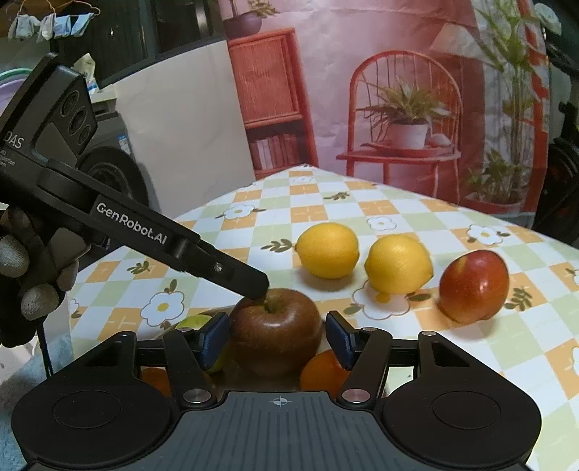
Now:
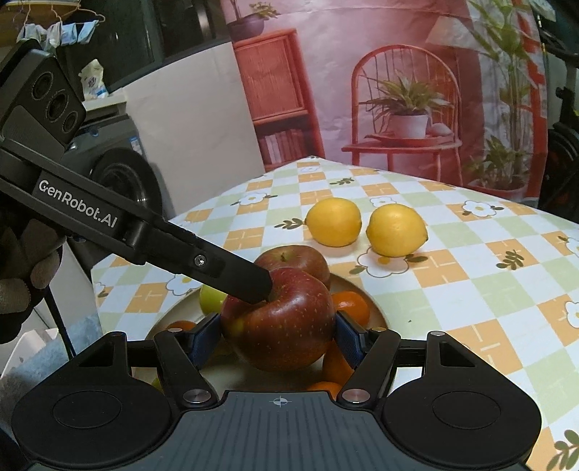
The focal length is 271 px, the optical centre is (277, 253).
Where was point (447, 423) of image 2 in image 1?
on the gripper
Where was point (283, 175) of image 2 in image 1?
[274, 185]
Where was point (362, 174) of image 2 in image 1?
[358, 188]
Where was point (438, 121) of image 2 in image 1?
[438, 131]
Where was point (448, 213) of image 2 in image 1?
[452, 239]
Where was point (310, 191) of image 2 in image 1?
[302, 206]
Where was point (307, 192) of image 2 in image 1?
[299, 208]
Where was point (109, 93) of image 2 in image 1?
[100, 89]
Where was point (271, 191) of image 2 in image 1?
[260, 203]
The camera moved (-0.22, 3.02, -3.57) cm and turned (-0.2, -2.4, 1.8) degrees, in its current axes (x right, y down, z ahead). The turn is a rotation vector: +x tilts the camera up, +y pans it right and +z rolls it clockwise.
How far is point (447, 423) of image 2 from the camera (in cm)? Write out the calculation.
In image 1: it moves with the camera, so can't triangulate
Depth by eye ≈ 4.0 cm
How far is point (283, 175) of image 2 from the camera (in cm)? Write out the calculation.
In image 1: (274, 185)
Lens distortion: small
With the camera's turn undone = (274, 185) rotated by (0.2, 2.4, -1.8) degrees = (283, 184)
Parallax in y = 184 - 175 = 9 px, too small to triangulate
Depth by eye ≈ 58.2 cm
